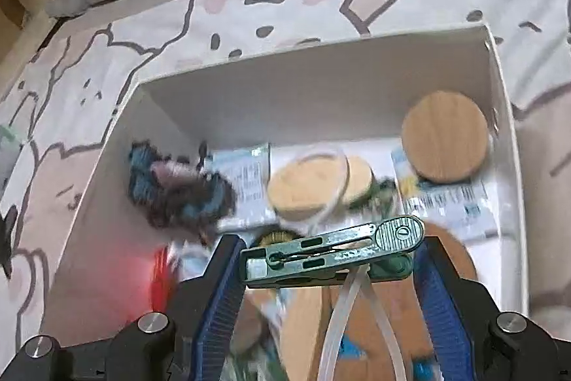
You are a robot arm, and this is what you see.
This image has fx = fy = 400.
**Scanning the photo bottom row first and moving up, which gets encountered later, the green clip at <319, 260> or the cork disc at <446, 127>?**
the cork disc

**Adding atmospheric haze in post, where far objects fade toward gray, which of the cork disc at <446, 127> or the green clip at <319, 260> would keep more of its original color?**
the green clip

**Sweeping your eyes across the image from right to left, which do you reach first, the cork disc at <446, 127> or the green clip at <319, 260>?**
the cork disc

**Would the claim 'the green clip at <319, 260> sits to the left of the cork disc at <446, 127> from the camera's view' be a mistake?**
no

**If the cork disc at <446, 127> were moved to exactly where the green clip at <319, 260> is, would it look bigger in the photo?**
yes

